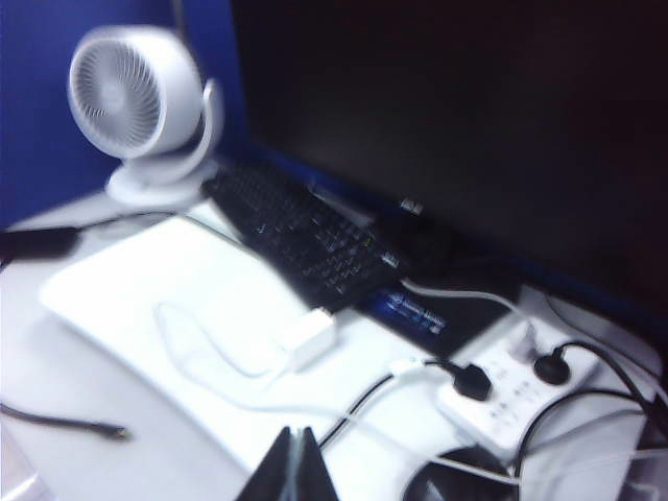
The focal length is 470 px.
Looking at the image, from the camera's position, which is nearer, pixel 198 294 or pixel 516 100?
pixel 516 100

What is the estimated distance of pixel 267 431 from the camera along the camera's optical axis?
1.649 ft

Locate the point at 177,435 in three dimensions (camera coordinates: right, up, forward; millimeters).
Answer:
(-186, -215, 548)

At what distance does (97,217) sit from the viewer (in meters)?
0.914

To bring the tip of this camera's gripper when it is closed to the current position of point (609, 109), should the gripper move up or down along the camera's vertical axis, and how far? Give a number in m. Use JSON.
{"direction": "up", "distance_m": 0.152}

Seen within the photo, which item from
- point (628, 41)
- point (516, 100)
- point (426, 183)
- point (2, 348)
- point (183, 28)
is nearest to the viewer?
point (628, 41)

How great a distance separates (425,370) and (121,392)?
0.376m

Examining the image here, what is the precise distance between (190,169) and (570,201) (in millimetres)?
687

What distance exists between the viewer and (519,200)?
1.604 ft

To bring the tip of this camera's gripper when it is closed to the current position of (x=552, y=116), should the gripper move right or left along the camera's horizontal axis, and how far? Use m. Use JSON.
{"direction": "right", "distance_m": 0.197}

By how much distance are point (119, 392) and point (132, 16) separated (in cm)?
70.7

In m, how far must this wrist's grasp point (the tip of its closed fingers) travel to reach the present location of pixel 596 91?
0.402

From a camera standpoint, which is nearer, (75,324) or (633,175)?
(633,175)

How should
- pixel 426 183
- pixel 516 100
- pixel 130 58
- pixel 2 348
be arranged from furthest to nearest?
pixel 130 58 → pixel 2 348 → pixel 426 183 → pixel 516 100

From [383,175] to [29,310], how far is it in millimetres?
562

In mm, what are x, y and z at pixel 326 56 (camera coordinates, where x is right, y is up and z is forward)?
(-16, 227, 563)

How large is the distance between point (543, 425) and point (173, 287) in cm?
50.7

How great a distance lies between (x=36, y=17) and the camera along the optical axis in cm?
79.1

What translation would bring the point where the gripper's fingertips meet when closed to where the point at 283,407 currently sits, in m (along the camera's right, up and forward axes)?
(-0.054, -0.138, 0.429)

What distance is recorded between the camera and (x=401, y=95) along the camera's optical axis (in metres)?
0.519

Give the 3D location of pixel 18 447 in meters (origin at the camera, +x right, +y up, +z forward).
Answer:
(-0.364, -0.225, 0.536)

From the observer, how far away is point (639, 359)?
0.570m

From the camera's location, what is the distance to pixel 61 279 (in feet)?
2.292

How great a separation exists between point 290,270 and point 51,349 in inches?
13.47

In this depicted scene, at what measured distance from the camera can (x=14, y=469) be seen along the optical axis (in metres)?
0.516

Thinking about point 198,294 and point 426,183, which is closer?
point 426,183

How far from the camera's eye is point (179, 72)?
796 millimetres
